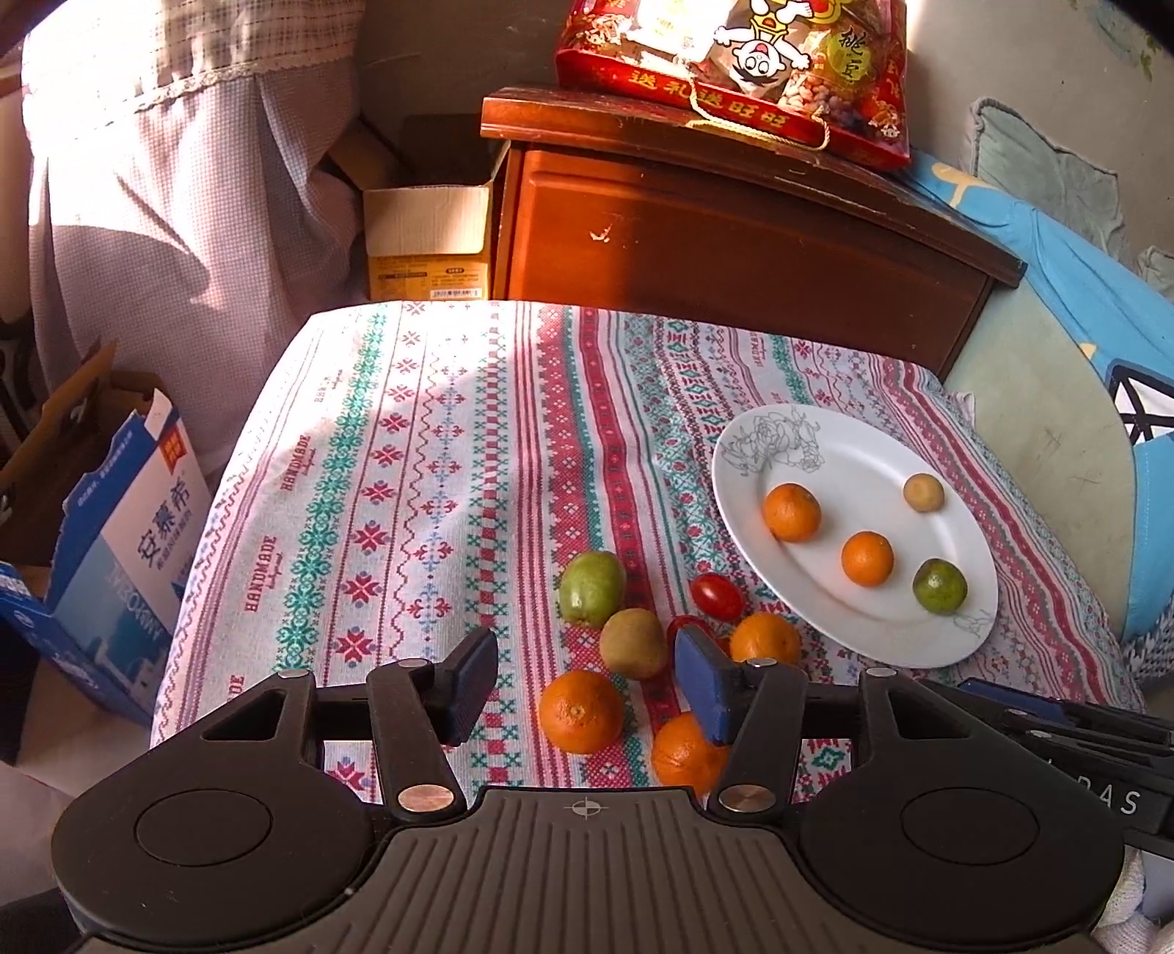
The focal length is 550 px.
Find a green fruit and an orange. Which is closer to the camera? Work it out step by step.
Green fruit: pixel (593, 581), depth ≈ 22.1 cm
Orange: pixel (580, 707), depth ≈ 18.1 cm
Compare the depths: 18.1 < 22.1
Closer: orange
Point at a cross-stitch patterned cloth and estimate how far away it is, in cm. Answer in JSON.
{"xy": [425, 461], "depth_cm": 28.2}
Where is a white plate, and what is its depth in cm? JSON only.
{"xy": [858, 472], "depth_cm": 33.8}
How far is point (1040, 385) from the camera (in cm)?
35.8
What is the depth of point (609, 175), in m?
0.336
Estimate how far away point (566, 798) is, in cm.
6.1
